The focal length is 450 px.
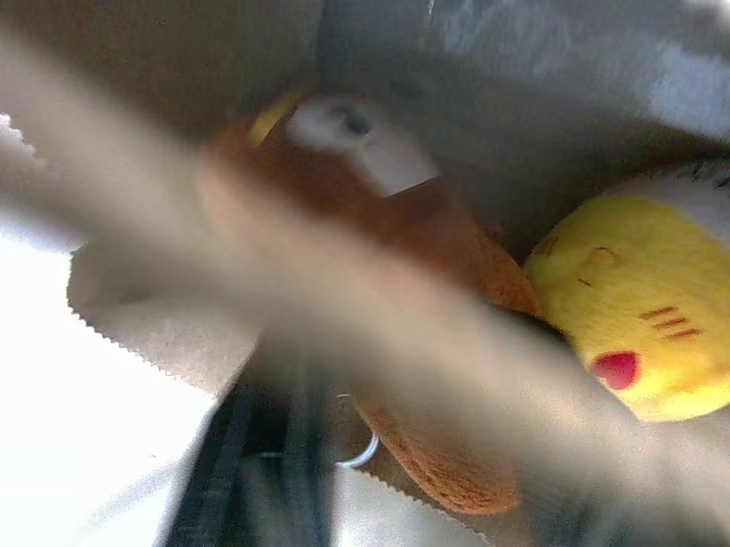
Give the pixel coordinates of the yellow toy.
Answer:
(639, 320)

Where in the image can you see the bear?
(456, 248)

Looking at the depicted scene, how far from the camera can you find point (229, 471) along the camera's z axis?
5.8 centimetres

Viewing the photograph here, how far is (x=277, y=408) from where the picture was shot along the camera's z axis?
6.5 centimetres

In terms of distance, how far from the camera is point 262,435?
2.39 inches
